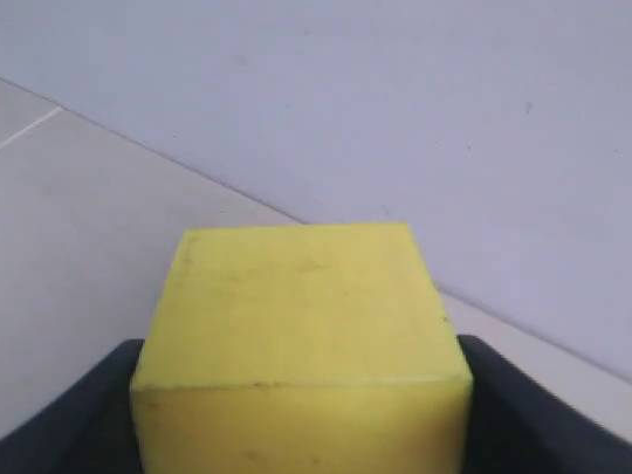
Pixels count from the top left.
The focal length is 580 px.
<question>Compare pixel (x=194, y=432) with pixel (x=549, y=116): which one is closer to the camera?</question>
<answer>Pixel (x=194, y=432).</answer>
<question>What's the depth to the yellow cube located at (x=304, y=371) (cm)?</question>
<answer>10 centimeters.</answer>
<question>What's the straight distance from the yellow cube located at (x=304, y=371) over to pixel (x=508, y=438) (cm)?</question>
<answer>3 centimeters.</answer>
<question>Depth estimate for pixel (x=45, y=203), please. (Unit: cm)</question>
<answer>55 centimeters.</answer>
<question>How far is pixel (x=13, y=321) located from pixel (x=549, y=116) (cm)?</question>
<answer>39 centimeters.</answer>
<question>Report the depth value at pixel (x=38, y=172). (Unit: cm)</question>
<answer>61 centimeters.</answer>
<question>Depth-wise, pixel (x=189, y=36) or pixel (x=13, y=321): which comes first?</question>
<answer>Pixel (x=189, y=36).</answer>
